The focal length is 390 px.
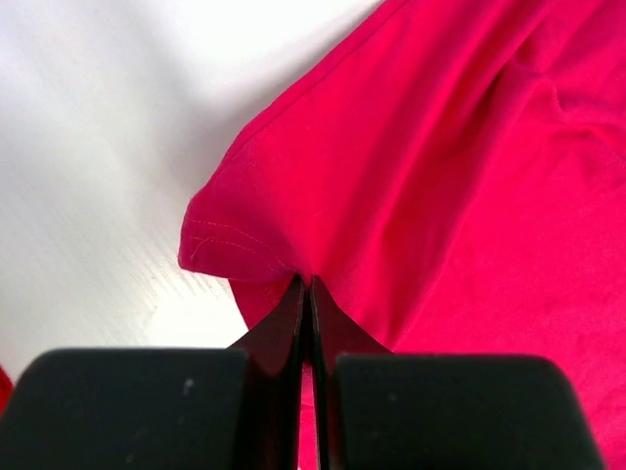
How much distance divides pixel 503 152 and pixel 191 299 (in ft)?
0.588

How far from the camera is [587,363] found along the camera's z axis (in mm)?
255

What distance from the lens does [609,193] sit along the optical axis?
0.220 meters

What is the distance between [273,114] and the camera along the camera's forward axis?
0.169 m

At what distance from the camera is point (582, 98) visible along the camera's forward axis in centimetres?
19.8

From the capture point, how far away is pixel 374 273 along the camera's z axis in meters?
0.200

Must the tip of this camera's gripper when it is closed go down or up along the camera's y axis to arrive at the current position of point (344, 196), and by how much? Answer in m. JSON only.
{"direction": "up", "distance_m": 0.038}

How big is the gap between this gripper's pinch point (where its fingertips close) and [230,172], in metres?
0.057

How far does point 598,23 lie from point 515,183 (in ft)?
0.278

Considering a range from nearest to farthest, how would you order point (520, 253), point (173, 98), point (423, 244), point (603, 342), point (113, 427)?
point (113, 427), point (173, 98), point (423, 244), point (520, 253), point (603, 342)

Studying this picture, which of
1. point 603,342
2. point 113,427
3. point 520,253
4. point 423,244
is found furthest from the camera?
point 603,342

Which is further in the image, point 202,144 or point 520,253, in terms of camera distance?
point 520,253

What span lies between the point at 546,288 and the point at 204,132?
215mm

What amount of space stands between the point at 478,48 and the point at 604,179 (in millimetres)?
112

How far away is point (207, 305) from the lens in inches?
7.79

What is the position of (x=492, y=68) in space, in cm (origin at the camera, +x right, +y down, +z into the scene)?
(8.4, -7.9, 17.9)

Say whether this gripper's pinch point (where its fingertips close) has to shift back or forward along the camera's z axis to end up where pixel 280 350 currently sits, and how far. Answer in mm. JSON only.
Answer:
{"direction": "back", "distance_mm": 71}

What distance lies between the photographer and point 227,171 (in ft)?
0.530

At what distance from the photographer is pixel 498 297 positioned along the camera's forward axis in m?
0.228

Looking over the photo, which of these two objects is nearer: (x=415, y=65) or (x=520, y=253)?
(x=415, y=65)

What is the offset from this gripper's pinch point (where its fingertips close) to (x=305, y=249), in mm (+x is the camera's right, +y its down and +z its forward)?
(0, -13, 26)

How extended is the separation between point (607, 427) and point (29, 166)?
38.8 cm

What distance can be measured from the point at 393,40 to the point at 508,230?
12.3 cm

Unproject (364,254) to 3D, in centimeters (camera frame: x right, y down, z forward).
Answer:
(2.5, 0.8, 19.2)

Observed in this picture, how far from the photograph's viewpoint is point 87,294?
18.4cm

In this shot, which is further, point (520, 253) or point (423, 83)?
point (520, 253)

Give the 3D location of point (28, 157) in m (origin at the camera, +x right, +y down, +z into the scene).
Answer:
(-0.124, -0.035, 0.165)
